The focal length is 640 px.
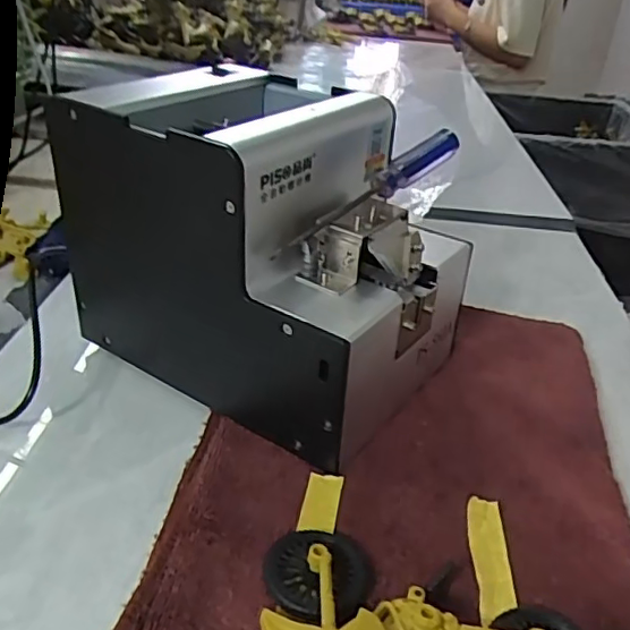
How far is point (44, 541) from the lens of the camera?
0.878ft

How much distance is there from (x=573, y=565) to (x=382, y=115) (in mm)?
229

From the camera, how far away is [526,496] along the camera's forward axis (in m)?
0.290

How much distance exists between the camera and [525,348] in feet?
1.274

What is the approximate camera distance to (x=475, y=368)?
0.369m

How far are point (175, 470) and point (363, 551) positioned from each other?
0.097m

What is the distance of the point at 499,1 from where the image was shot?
143.4cm

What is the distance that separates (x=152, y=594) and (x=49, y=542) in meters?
0.059

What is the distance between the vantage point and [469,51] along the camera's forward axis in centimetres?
152.1

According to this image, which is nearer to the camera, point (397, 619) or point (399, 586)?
point (397, 619)

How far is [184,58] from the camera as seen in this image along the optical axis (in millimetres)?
958

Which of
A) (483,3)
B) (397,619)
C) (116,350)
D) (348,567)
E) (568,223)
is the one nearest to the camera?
(397,619)

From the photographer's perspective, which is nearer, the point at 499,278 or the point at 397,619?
the point at 397,619

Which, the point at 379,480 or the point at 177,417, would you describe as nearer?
the point at 379,480

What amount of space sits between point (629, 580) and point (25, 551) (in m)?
0.244

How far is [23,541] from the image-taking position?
0.267m

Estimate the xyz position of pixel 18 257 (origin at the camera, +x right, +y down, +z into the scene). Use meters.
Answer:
(-0.211, -0.041, 0.456)

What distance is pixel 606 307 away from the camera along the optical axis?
462mm

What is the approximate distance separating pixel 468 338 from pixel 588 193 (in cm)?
97.7

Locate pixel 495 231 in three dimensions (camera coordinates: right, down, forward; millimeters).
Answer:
(160, -74, 566)

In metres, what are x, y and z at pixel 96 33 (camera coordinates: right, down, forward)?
(-0.336, -0.433, 0.984)

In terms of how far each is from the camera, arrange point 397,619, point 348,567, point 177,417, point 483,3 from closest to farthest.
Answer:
point 397,619
point 348,567
point 177,417
point 483,3
